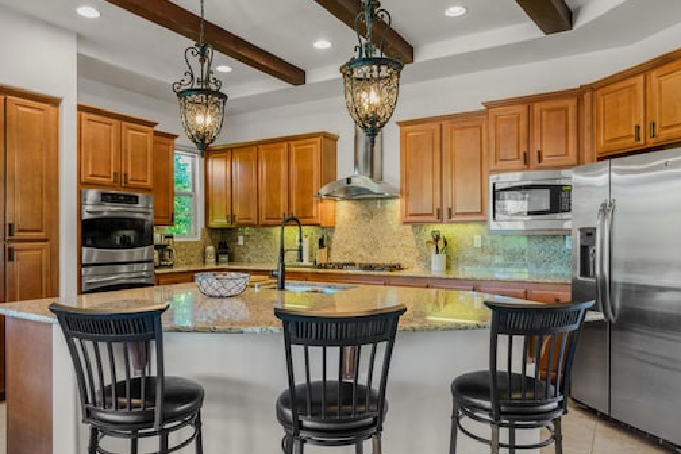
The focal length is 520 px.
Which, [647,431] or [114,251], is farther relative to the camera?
[114,251]

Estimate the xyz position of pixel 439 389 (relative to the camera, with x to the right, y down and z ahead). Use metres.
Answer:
(0.47, 0.77, 2.45)

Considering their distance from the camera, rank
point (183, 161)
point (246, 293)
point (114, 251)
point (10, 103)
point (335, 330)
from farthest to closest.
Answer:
point (183, 161) > point (114, 251) > point (10, 103) > point (246, 293) > point (335, 330)

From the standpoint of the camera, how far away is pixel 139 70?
4.91 m

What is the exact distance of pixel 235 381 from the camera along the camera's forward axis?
2347 millimetres

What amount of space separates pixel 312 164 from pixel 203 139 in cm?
275

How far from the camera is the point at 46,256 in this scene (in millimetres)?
3959

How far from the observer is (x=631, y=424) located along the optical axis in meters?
3.24

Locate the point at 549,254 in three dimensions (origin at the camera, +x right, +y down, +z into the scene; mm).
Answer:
(1886, 252, 4760)

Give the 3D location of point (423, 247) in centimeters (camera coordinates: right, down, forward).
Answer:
(85, 22, 540)

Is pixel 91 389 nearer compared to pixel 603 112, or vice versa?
pixel 91 389

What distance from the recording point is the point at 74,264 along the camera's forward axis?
415 centimetres

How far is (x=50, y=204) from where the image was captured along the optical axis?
3.99 meters

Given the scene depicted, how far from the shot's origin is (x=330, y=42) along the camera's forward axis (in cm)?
450

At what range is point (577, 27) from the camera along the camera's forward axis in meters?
3.91

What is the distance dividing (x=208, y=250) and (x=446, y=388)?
14.9 feet

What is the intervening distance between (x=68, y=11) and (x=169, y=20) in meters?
0.76

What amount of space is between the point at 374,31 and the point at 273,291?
2.22 metres

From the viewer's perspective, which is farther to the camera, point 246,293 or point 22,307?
point 246,293

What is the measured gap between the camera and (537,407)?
78.2 inches

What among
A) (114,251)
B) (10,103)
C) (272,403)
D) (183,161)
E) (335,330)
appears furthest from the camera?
(183,161)

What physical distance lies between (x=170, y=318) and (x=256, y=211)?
395cm

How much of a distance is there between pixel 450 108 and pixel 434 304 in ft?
10.2
